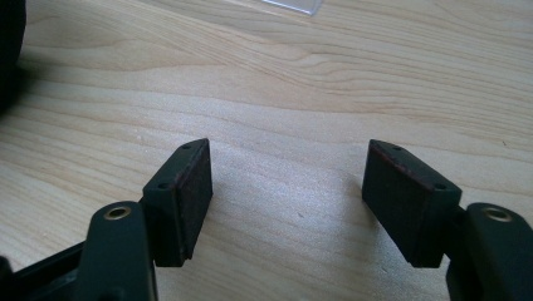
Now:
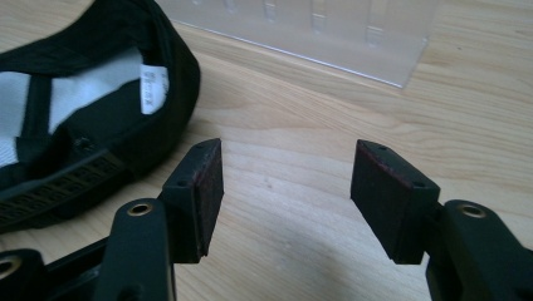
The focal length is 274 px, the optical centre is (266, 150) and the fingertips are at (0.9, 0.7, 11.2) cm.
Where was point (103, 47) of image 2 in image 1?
out of view
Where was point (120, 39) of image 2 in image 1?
out of view
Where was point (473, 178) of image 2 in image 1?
[383, 111]
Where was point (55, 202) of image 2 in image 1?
out of view
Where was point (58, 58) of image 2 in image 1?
out of view
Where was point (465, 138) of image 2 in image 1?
[377, 68]
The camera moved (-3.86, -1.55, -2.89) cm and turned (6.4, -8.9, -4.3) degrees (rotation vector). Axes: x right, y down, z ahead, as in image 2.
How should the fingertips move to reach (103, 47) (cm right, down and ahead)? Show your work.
In image 1: out of view, so can't triangulate
Depth by eye ≈ 21.3 cm
Right of the camera = (x - centre x) × depth / focal length = (103 - 266) × 21.3 / 274 = -12.7 cm
Down from the camera = (y - centre y) × depth / focal length = (47 - 150) × 21.3 / 274 = -8.0 cm
From the fingertips = (right, down, depth) - fingertips = (-12.7, -8.0, 21.3) - (0.9, 0.7, 11.2) = (-13.6, -8.7, 10.1) cm
Between the fingers? no
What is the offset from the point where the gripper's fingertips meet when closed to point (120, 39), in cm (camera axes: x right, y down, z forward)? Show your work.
In image 1: out of view, so can't triangulate
Depth by eye ≈ 20.8 cm
Right of the camera = (x - centre x) × depth / focal length = (120 - 266) × 20.8 / 274 = -11.1 cm
Down from the camera = (y - centre y) × depth / focal length = (39 - 150) × 20.8 / 274 = -8.4 cm
From the fingertips = (right, down, depth) - fingertips = (-11.1, -8.4, 20.8) - (0.9, 0.7, 11.2) = (-12.0, -9.1, 9.6) cm
Between the fingers? no
